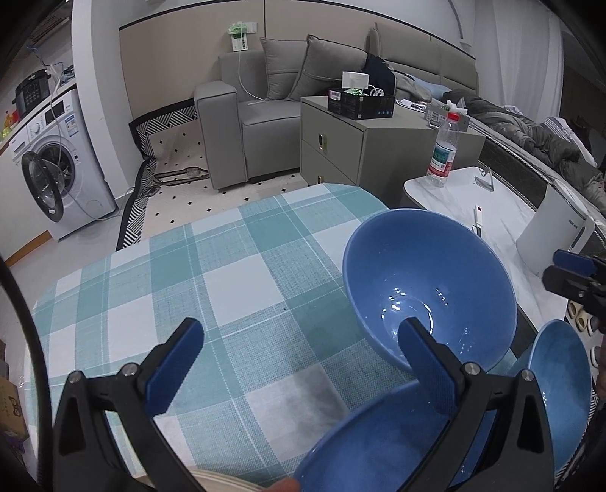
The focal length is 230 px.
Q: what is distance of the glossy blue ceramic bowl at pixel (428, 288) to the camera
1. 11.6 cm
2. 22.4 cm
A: 2. 22.4 cm
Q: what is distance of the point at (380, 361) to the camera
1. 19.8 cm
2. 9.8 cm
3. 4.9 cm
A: 1. 19.8 cm
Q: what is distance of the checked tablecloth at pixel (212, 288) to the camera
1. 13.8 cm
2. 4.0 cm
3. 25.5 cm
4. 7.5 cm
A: 3. 25.5 cm
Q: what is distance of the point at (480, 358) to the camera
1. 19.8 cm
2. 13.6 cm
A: 2. 13.6 cm
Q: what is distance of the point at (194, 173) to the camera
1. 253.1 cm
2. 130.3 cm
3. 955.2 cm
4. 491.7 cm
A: 2. 130.3 cm
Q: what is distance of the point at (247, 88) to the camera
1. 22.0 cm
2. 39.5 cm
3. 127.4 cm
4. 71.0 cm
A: 3. 127.4 cm
